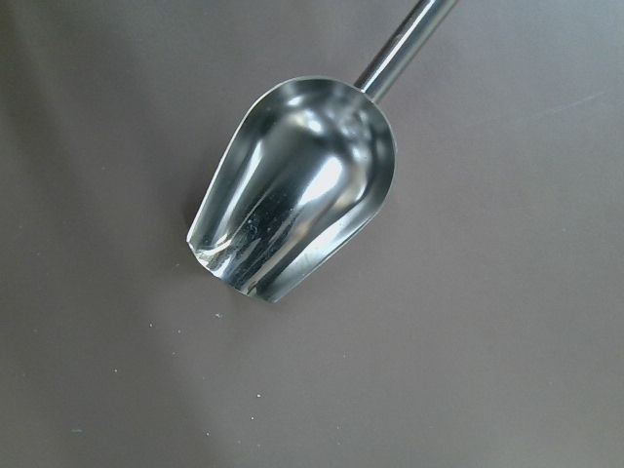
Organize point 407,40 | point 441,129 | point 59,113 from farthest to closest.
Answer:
point 441,129
point 59,113
point 407,40

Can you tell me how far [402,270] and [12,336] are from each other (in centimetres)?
26.0

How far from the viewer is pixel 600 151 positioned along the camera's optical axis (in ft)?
1.10

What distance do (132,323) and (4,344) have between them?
0.260 feet

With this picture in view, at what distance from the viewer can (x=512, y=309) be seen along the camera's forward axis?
0.33 metres

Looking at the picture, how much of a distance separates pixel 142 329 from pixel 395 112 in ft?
0.74

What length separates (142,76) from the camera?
11.32 inches

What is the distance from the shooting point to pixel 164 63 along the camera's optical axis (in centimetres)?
28.9

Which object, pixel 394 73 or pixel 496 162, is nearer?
pixel 394 73

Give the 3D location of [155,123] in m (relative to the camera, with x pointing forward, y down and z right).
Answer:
(0.290, -0.070, -0.102)

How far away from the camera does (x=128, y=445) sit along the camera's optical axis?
0.983ft

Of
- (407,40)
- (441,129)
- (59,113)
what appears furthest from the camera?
(441,129)

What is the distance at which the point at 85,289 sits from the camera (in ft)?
0.95

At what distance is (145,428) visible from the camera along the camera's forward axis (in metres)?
0.30

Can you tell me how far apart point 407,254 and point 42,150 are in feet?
0.81

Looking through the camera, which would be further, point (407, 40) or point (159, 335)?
point (159, 335)

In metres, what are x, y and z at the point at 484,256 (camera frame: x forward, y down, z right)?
(0.327, 0.018, 0.124)

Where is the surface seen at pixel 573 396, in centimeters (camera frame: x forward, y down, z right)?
(34.3, 12.5, 19.9)

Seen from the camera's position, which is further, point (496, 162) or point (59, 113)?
point (496, 162)

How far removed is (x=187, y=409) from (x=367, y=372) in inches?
4.93

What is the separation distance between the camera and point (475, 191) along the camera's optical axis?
0.32 metres

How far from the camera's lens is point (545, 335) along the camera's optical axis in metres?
0.34

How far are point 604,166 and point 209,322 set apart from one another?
30.9 centimetres
